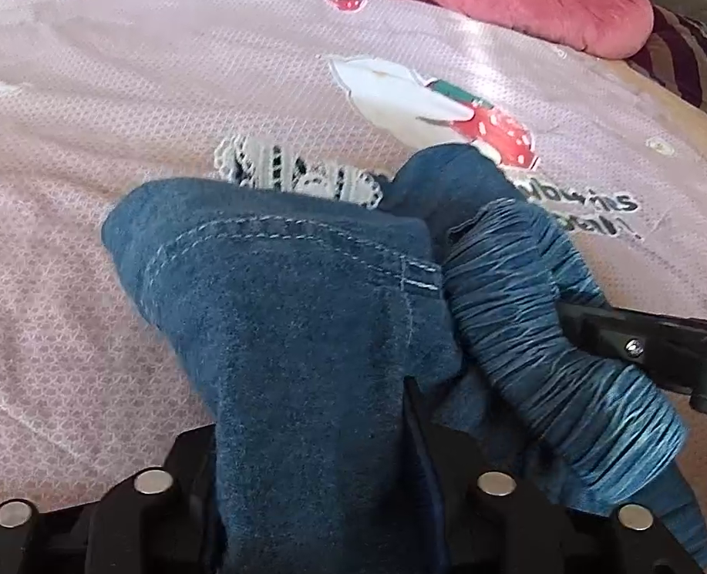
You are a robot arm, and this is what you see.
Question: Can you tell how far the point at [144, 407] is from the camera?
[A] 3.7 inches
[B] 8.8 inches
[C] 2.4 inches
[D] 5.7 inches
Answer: [D]

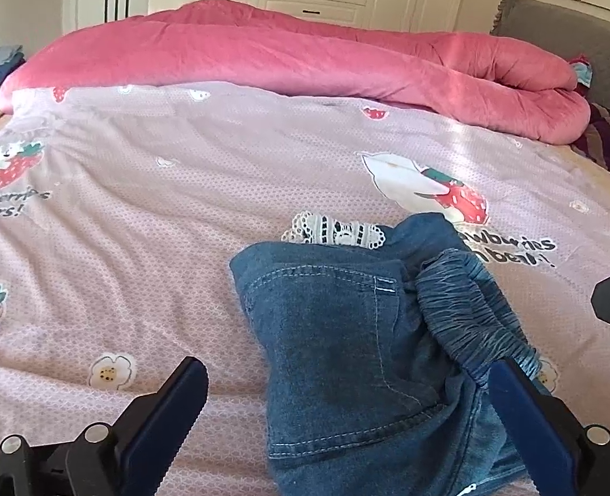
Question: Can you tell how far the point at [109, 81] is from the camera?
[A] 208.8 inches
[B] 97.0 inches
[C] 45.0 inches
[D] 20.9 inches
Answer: [D]

